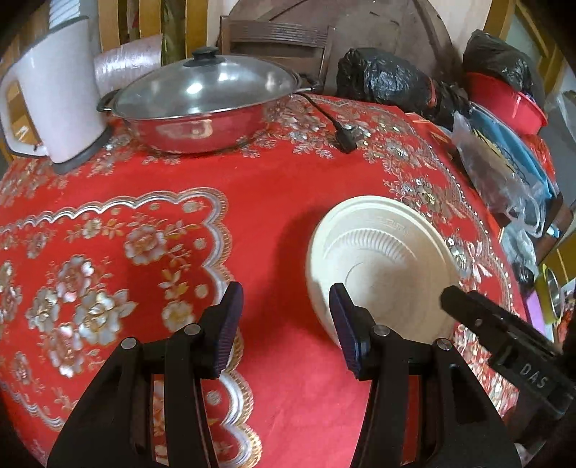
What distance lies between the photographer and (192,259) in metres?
0.187

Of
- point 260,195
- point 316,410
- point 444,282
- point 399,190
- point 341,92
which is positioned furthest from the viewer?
point 341,92

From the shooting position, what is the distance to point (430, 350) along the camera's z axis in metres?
0.063

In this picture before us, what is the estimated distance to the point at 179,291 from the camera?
169 mm

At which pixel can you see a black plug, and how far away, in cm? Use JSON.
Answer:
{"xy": [345, 142], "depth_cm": 29.2}

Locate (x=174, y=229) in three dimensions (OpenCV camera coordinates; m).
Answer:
(-0.109, -0.006, 0.199)

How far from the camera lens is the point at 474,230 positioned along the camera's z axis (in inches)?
10.56

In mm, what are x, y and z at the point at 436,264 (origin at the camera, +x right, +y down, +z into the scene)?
(144, 27, 176)

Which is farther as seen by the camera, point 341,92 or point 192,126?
point 341,92

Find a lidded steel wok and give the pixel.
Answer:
(205, 107)

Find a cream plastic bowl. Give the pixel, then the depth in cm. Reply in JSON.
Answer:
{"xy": [381, 266], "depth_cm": 20.7}

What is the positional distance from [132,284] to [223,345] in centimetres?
14.2

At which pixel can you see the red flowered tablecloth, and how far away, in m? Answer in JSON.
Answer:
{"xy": [251, 201], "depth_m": 0.230}

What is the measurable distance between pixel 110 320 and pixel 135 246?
77mm

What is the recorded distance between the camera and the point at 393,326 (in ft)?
0.577

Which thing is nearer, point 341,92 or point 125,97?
point 125,97

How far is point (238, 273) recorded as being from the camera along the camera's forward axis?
186 millimetres

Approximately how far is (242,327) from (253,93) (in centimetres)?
30.3

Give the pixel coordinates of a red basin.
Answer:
(504, 104)

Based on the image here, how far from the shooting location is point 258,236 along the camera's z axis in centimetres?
20.8

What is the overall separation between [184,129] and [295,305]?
202 millimetres

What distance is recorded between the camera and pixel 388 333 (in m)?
0.073

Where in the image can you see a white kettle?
(54, 97)
